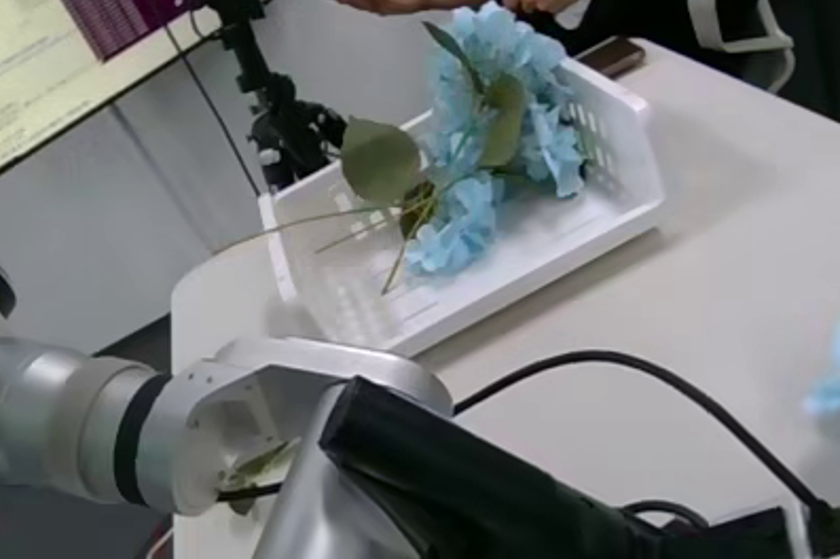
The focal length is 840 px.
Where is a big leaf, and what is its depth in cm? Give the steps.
Location: (377, 161)
Endpoints: (341, 155), (419, 172)
Size in pixels = √((419 - 341)² + (172 - 155)²) = 80 px
Actual size ≈ 9.0 cm
Distance = focal length · actual size / size in pixels = 840 · 9.0 / 80 = 94.5 cm
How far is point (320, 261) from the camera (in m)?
0.968
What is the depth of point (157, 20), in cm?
205.4
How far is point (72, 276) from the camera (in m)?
2.573
